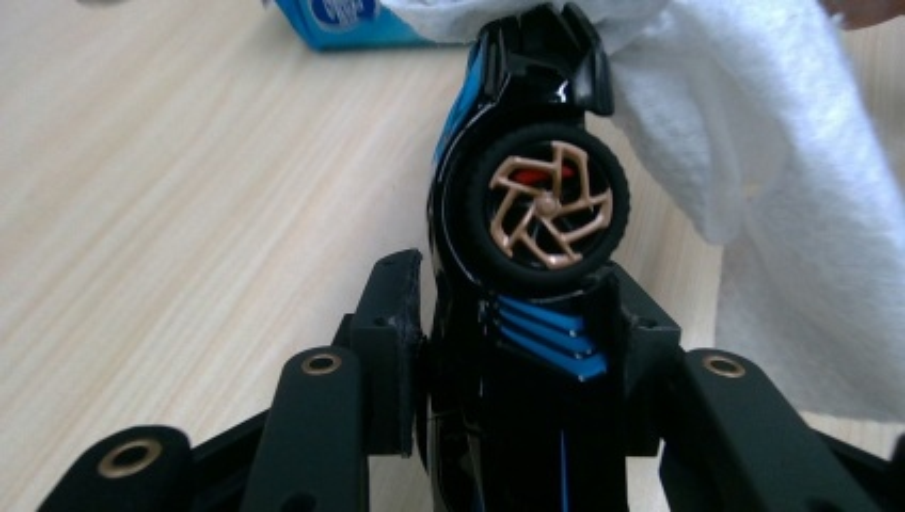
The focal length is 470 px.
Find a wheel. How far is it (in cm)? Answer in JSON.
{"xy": [545, 214], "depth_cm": 7.2}
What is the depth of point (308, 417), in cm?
5.9
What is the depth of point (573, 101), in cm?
7.7
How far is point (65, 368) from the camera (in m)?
0.182
